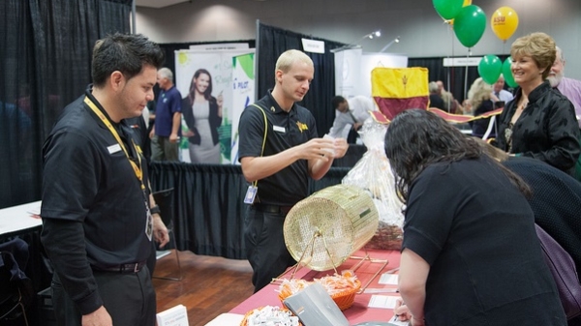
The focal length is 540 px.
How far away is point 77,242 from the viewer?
5.08 feet

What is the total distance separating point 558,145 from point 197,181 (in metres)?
3.02

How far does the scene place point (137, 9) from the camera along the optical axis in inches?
516

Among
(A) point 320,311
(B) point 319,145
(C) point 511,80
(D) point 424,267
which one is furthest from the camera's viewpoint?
(C) point 511,80

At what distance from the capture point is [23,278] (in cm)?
274

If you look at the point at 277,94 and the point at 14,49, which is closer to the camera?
the point at 277,94

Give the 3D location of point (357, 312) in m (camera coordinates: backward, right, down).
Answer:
(-1.70, 0.21, 0.47)

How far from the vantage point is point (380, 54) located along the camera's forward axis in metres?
9.29

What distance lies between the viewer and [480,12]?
6125 millimetres

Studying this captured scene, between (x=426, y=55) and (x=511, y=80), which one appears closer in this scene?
(x=511, y=80)

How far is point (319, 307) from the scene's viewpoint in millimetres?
1450

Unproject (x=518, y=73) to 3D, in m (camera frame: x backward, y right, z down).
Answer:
(-2.76, 1.17, -0.46)

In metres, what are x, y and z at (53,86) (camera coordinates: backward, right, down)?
(-3.77, -1.65, -0.53)

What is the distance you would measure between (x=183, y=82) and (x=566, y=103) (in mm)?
5776

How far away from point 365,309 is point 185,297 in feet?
8.42

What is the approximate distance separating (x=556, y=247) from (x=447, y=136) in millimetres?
574

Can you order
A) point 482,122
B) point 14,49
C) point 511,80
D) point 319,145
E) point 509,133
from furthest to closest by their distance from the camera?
point 511,80, point 482,122, point 14,49, point 509,133, point 319,145

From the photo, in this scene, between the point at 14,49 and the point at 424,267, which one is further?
the point at 14,49

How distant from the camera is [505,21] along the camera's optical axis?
7.69 metres

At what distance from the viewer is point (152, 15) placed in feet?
43.2

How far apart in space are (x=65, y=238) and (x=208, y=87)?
20.1ft

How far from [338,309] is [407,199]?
0.42 metres

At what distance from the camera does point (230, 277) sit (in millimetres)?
4496
